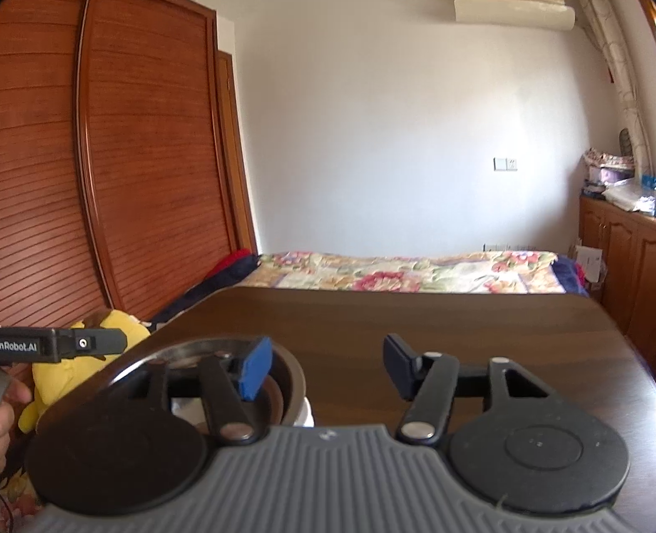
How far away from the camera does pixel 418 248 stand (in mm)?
1864

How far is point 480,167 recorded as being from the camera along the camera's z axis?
5.119 ft

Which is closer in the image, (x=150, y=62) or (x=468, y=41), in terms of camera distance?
(x=150, y=62)

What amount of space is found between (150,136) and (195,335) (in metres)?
0.817

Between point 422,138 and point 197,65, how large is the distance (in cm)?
130.0

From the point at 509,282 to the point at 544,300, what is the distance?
2.198 ft

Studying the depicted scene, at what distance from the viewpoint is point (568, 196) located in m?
1.395

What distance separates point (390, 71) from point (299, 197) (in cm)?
103.8

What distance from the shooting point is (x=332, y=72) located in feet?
5.386

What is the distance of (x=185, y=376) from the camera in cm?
7.6

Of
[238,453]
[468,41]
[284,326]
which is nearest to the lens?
[238,453]

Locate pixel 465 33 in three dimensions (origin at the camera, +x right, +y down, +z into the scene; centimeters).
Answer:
(84.0, -143.4, 128.1)

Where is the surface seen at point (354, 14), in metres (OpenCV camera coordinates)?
(0.165, -1.655, 1.446)

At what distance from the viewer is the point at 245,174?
2.064m

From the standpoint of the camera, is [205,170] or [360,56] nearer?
[205,170]

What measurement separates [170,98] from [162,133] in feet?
0.503

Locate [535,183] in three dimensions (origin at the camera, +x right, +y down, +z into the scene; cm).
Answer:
(126.7, -51.3, 145.9)

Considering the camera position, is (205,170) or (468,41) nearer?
(205,170)

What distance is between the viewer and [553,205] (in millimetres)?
1454

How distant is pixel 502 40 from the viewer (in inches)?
47.58

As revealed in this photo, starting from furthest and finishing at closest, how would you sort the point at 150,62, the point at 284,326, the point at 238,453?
the point at 150,62
the point at 284,326
the point at 238,453

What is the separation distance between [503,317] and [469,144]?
1605 mm

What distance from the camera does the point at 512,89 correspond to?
1317 mm
